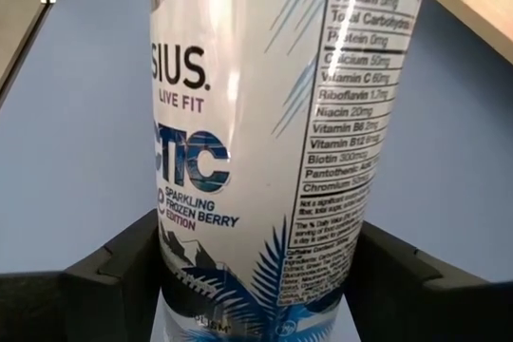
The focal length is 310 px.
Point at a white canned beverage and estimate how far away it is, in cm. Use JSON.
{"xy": [277, 69], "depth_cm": 5.6}
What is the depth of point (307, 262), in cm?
6.9
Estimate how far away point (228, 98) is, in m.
0.059
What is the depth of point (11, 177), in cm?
25.0
